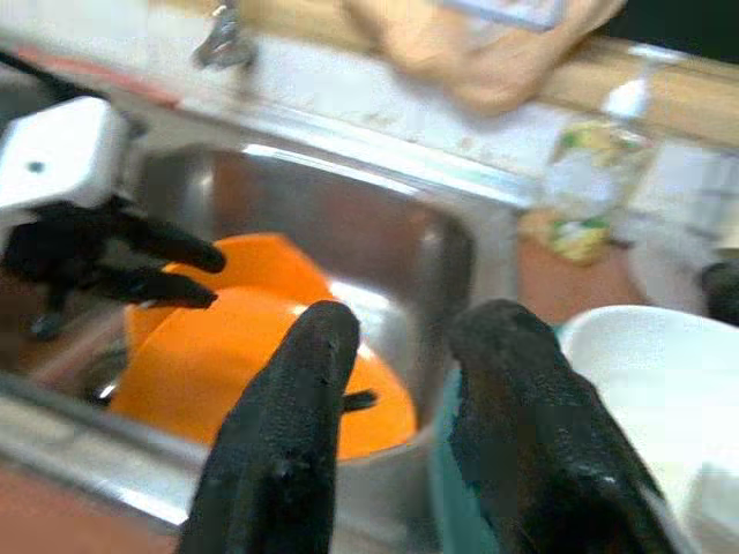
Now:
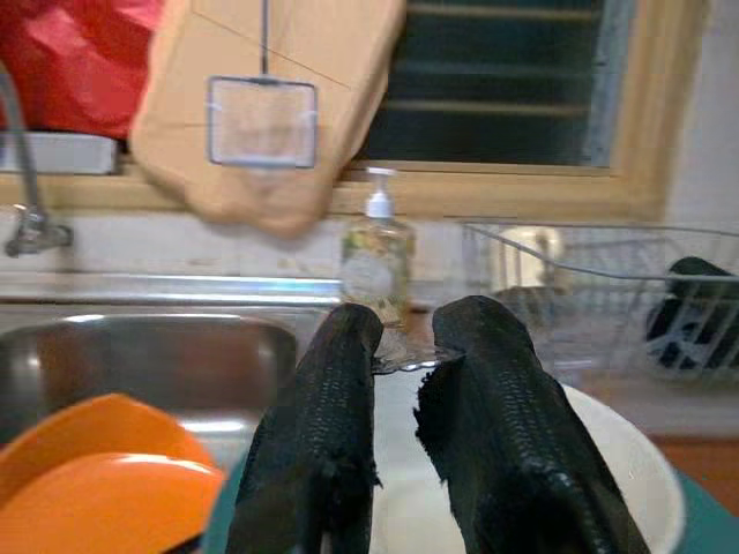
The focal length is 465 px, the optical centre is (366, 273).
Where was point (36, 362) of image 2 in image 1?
[208, 182]
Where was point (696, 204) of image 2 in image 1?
out of view
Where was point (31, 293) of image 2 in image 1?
[209, 109]
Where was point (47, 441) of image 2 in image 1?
hidden
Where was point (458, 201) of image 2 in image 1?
[718, 118]
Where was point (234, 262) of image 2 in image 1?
[414, 127]
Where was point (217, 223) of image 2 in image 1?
[407, 77]
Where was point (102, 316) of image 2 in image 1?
[272, 152]
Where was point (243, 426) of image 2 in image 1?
[383, 303]
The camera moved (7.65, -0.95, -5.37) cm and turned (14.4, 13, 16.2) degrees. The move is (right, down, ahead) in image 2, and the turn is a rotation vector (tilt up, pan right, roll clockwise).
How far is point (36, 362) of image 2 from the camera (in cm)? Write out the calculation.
Match in image 1: (208, 182)
Lens distortion: small
With the camera's turn undone = (208, 182) rotated by (-14.4, -13, -16.2) degrees = (75, 364)
Shift in x = 75 - 36 = 39 px
Pixels from centre = 75 - 366 = -291 px
Depth = (focal length * move right - pixels from centre * move ahead) / shift = (465 * 7.65 - (-291) * (-5.37)) / 39 = (3557.25 - 1562.67) / 39 = 1994.58 / 39 = 51.1 cm
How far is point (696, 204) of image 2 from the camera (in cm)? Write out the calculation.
Match in image 1: out of view, so can't triangulate
Estimated depth ≈ 60.9 cm
